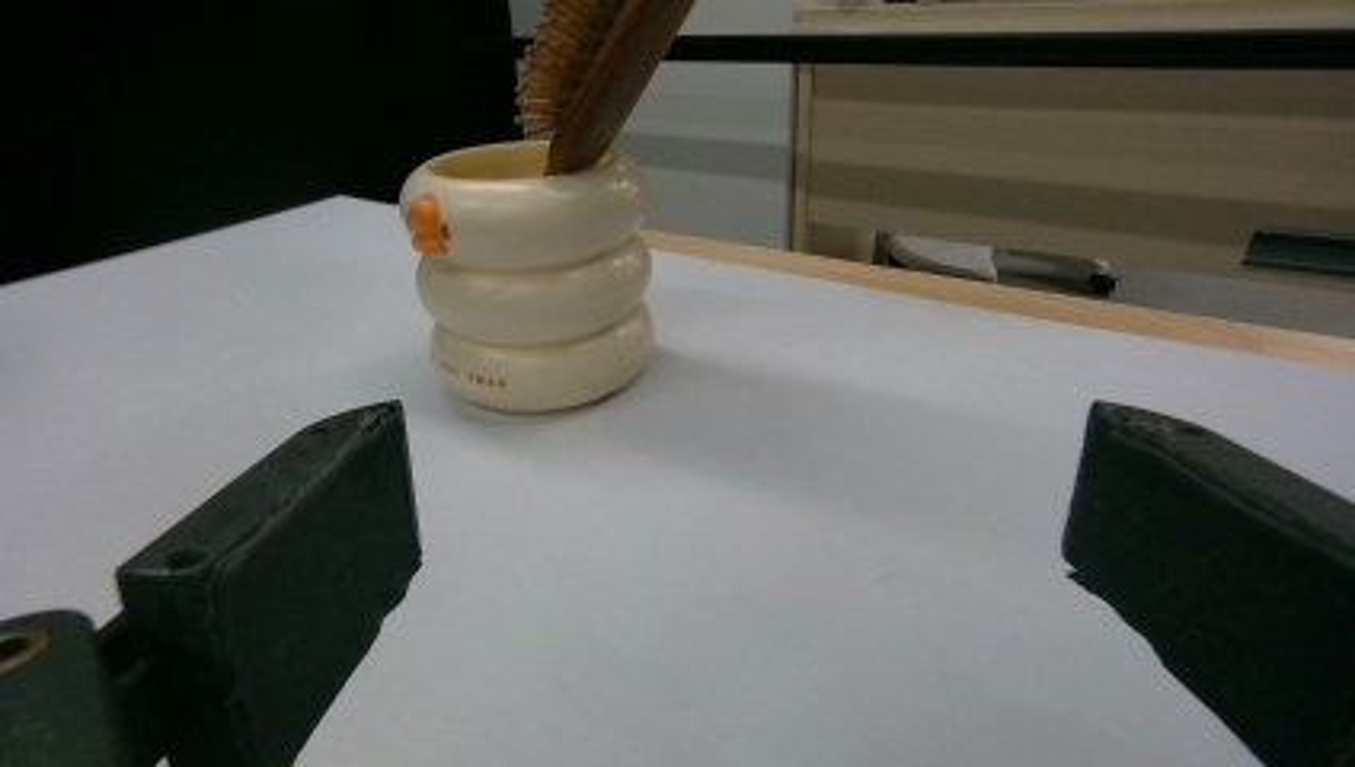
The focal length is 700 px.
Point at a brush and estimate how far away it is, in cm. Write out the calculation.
Location: (605, 39)
Opposite edges: (533, 41), (637, 97)
Apparent span = sqrt((637 - 533)^2 + (97 - 41)^2) = 118 px
Actual span: about 4.2 cm
Distance = focal length * actual span / apparent span = 700 * 4.2 / 118 = 24.9 cm
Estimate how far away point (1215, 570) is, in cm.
7.1
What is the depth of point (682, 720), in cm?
17.1
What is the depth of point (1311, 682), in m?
0.06
